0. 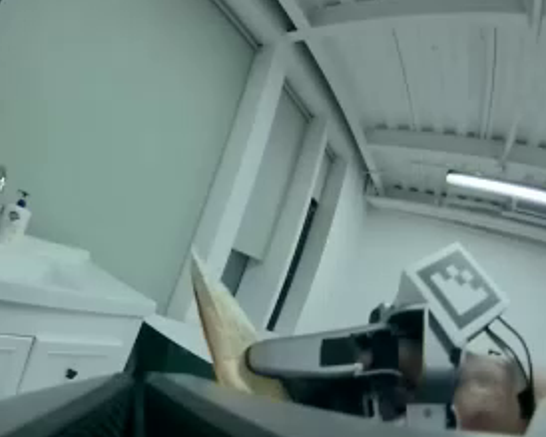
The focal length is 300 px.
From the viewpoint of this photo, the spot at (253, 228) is 2.5 meters away.
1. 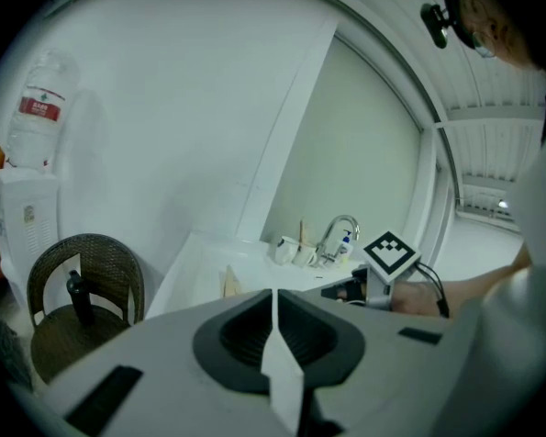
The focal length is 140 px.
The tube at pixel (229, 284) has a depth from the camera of 0.3 meters.
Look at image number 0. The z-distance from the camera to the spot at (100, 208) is 1.2 meters.
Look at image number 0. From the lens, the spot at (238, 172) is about 1.9 meters away.
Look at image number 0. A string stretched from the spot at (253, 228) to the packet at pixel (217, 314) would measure 2.3 meters.
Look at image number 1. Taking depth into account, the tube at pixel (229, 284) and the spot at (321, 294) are 0.2 meters apart.
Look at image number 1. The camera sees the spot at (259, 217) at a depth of 0.5 meters.
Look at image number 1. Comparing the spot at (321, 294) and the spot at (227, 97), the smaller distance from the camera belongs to the spot at (321, 294).
